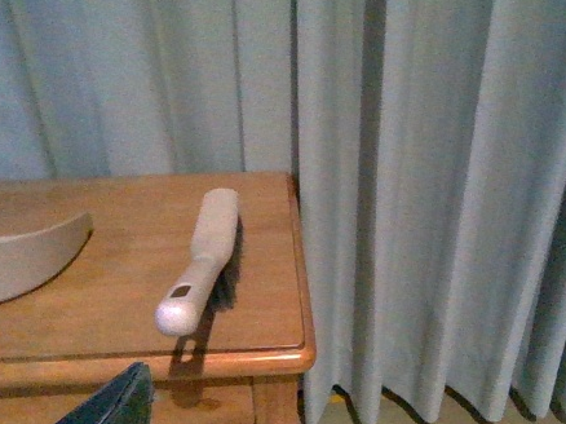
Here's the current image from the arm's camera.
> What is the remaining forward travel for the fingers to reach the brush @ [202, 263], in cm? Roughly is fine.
around 27 cm
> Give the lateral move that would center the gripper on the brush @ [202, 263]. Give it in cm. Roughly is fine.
left 10 cm
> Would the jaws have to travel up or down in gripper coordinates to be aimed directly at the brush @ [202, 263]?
down
